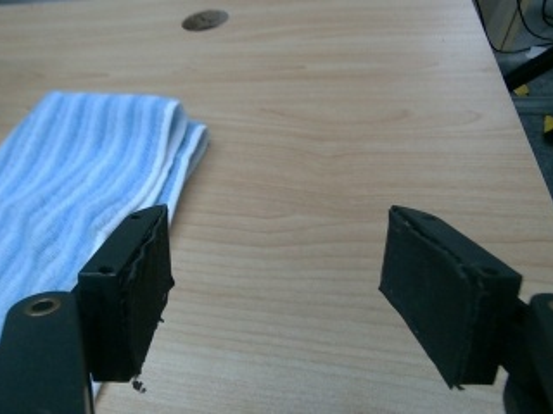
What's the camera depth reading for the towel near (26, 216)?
Approx. 194 mm
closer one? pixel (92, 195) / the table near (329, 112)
Pixel (92, 195)
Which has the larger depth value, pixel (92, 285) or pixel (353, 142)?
Pixel (353, 142)
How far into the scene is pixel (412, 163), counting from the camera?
Approx. 222 mm
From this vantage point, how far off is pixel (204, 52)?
Approx. 334 mm
